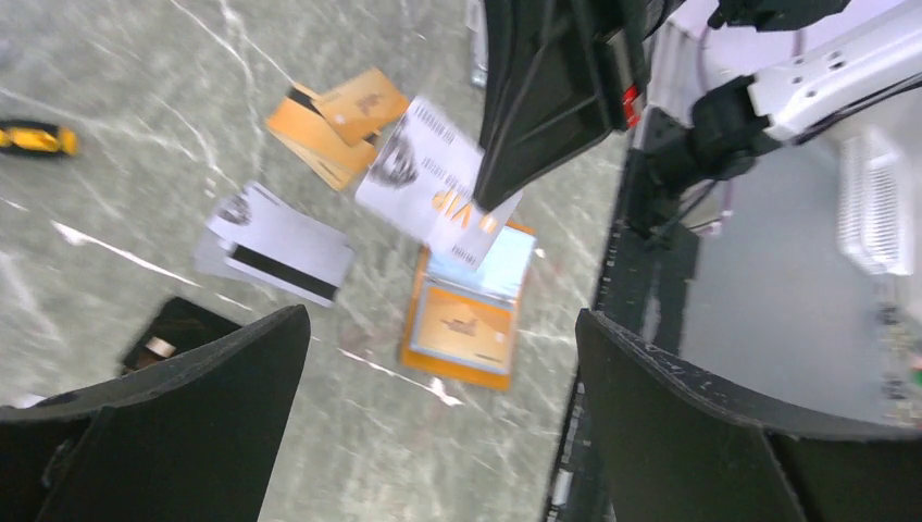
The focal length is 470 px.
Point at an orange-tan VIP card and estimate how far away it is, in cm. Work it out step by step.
Location: (366, 102)
Edges: (348, 80), (378, 130)
Apparent span = √((378 - 348)² + (130 - 80)²) = 58 px
Physical span ≈ 5.6 cm
Depth = focal length × physical span / apparent span = 470 × 5.6 / 58 = 45.4 cm
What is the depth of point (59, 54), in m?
0.352
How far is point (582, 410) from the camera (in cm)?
45.1
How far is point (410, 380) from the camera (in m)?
0.392
